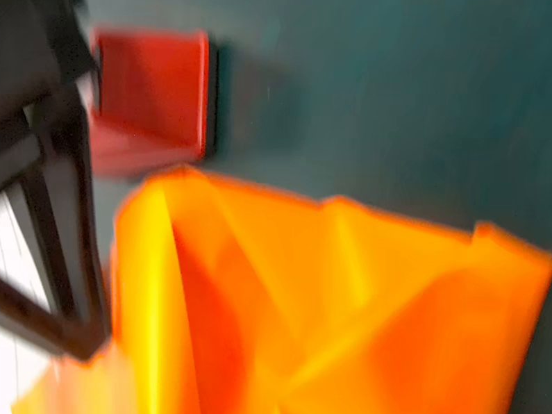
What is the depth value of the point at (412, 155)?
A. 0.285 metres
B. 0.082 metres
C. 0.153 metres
C
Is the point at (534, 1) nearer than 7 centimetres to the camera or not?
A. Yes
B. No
B
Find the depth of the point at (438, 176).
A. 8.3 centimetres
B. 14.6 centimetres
B
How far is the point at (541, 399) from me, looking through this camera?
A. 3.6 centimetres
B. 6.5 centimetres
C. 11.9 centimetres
C
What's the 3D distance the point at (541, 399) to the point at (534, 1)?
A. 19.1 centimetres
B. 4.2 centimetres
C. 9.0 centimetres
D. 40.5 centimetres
C
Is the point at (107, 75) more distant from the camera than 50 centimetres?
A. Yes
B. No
B
